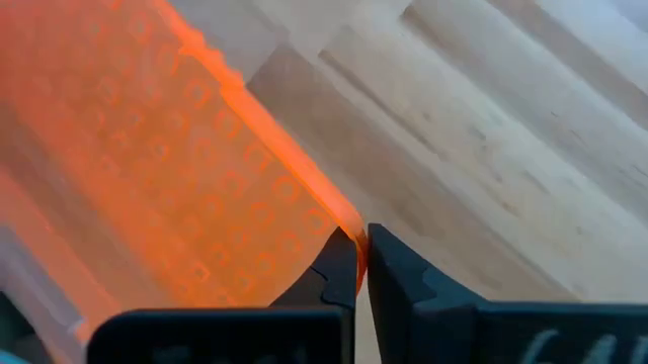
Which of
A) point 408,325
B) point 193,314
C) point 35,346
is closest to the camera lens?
point 193,314

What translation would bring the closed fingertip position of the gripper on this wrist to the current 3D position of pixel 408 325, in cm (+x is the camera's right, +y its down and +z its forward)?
(0.4, 0.8, -4.8)

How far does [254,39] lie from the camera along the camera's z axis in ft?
0.62

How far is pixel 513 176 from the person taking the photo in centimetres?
19.4

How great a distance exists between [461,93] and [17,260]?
0.905ft

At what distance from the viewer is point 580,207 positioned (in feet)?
0.64

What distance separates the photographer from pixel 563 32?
193 millimetres

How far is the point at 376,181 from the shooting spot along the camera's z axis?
192 mm

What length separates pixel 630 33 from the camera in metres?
0.19

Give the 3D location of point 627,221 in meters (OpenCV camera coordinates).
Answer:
(0.177, 0.023, 0.195)

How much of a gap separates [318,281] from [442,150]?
0.487 ft

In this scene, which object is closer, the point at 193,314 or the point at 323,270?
the point at 193,314

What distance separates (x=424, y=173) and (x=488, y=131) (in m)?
0.04

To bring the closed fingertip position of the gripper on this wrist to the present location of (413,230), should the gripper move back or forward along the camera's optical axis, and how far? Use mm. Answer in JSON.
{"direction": "forward", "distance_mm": 84}

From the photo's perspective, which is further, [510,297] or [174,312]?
[510,297]

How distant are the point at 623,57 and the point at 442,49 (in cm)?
10.8

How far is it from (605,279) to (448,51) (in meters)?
0.17

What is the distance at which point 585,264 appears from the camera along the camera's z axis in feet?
0.64

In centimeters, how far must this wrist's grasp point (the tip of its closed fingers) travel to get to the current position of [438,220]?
9.9

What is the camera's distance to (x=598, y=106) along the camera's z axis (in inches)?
7.62

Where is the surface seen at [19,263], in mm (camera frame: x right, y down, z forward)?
(-180, 46, 188)

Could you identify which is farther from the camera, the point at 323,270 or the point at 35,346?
the point at 35,346

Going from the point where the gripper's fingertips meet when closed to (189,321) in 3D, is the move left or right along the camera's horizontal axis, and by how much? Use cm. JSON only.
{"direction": "left", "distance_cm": 2.5}

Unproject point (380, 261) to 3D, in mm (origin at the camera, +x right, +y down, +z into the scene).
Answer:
(12, 19, 79)

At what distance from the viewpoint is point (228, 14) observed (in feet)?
0.62

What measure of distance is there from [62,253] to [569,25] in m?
0.33

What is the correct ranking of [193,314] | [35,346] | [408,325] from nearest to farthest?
1. [193,314]
2. [408,325]
3. [35,346]
